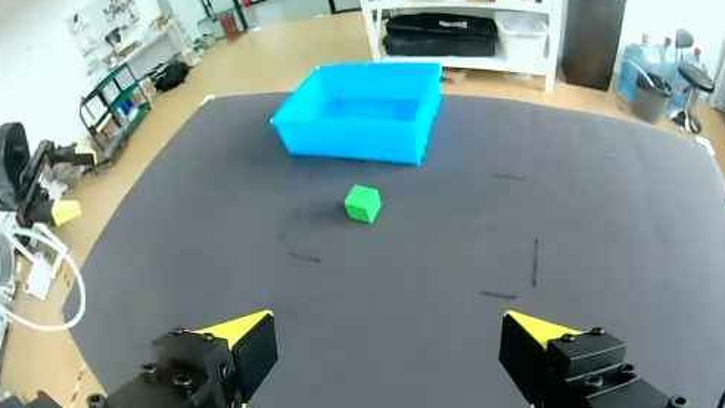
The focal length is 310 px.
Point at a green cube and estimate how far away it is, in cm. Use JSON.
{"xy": [361, 204], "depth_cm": 36.0}
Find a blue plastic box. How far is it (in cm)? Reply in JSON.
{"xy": [361, 109], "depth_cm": 52.1}
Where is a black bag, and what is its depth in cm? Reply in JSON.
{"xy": [171, 72], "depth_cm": 295.9}
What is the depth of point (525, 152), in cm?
41.0
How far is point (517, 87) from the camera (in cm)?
167.8
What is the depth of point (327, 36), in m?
2.675
